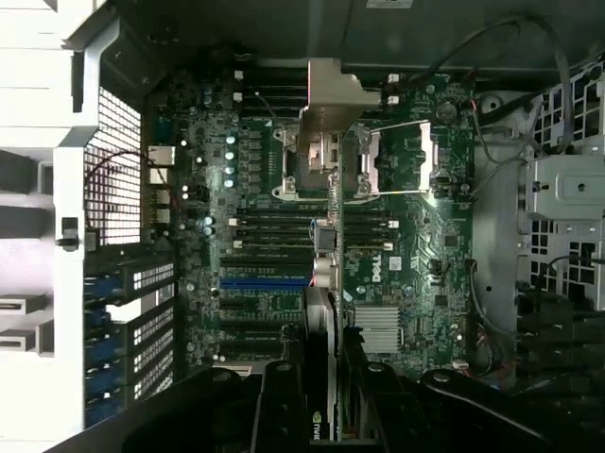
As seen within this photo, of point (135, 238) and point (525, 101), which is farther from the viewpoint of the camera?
point (525, 101)

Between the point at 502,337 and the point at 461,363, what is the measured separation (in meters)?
0.051

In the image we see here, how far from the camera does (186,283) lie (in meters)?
0.360

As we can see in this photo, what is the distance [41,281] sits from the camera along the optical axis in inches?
14.65

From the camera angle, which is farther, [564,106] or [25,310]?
[25,310]

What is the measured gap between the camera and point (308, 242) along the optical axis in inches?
13.98

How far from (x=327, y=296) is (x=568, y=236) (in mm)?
277

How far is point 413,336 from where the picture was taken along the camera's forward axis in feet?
1.178

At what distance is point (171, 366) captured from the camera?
0.345 meters

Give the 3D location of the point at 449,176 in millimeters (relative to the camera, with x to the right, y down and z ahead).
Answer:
(138, -50, 345)

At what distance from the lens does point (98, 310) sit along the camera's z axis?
0.246 m

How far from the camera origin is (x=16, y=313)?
0.352m

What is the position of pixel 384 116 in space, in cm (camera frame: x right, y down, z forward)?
(7.9, -10.9, 35.3)

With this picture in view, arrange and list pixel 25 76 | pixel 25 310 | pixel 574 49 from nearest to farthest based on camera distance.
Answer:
pixel 574 49
pixel 25 310
pixel 25 76

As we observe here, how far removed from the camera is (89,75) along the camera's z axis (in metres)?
0.223

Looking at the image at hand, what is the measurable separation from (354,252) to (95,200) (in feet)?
0.729

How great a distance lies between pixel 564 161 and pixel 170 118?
13.29 inches
